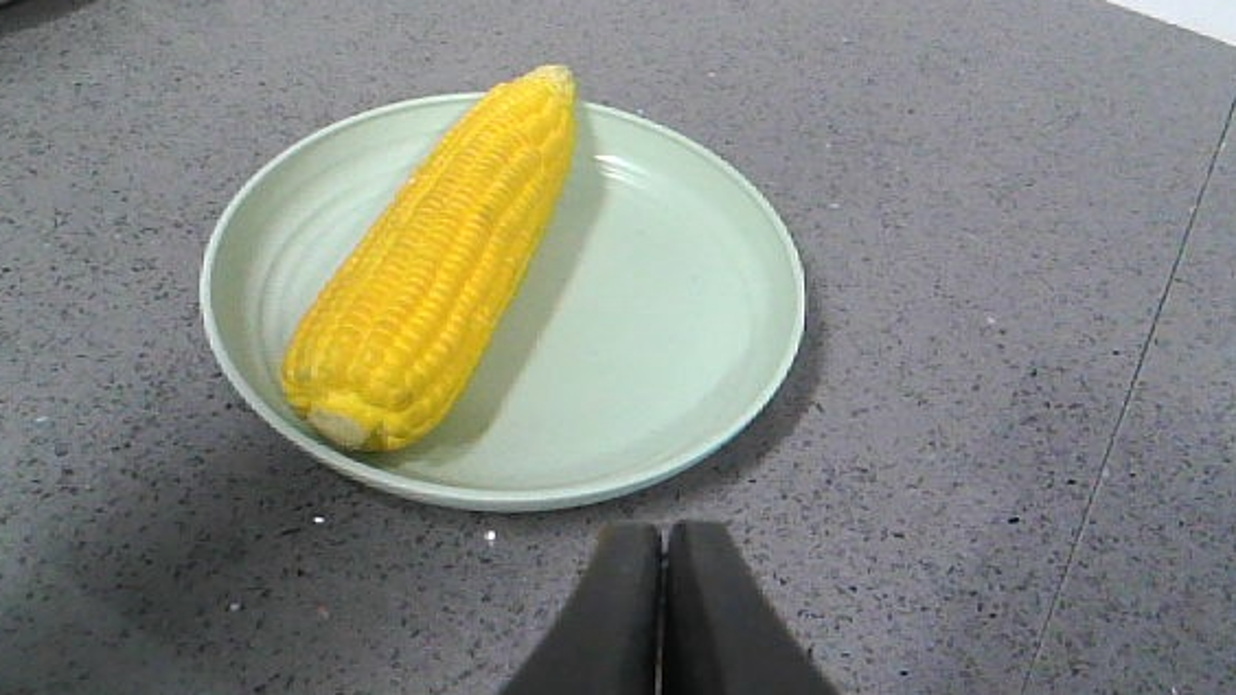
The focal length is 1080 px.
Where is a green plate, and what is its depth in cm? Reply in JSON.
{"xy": [651, 332], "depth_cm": 37.2}
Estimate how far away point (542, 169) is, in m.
0.370
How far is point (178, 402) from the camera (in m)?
0.337
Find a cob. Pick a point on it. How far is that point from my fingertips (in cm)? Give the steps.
Where the fingertips would meet: pixel (672, 603), depth ~ 12.0 cm
Cob: pixel (393, 338), depth ~ 30.6 cm
Forward = object depth - fingertip depth = 30.6 - 12.0 = 18.6 cm
Right of the fingertips ~ -7.9 cm
Down from the fingertips ~ -2.8 cm
Total distance = sqrt(forward**2 + right**2 + down**2) = sqrt(18.6**2 + (-7.9)**2 + (-2.8)**2) = 20.4 cm
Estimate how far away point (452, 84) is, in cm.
47.1
